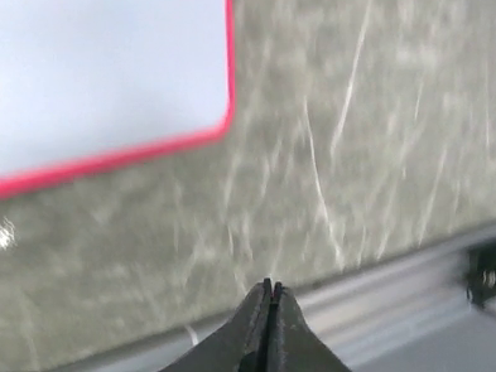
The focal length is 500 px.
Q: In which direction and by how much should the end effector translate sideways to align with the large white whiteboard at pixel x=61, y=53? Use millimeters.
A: 131 to the left
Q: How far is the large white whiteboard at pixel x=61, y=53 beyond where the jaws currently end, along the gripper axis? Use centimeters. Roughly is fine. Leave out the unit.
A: 18
